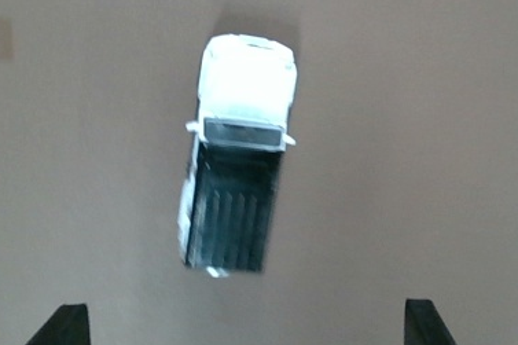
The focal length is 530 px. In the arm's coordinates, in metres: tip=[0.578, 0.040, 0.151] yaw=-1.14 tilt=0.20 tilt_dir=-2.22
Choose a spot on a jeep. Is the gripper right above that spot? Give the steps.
Jeep: pixel (237, 175)
Where the gripper would land: (241, 175)
Error right in the image: about -0.002 m
Error up in the image: about 0.000 m
Image right, in the arm's axes = (cos(yaw), sin(yaw)) = (cos(-1.14), sin(-1.14)) = (0.418, -0.909)
Image up, in the arm's axes = (-sin(yaw), cos(yaw)) = (0.909, 0.418)
Move = error right * image right + error up * image up = -0.002 * (0.418, -0.909) + 0.000 * (0.909, 0.418) = (-0.001, 0.002) m
New position = tip + move = (0.578, 0.040) + (-0.001, 0.002) = (0.577, 0.042) m
Distance to move = sqrt((-0.001)^2 + 0.002^2) = 0.002 m
Lined up (within 0.02 m)? 0.002 < 0.02, so yes
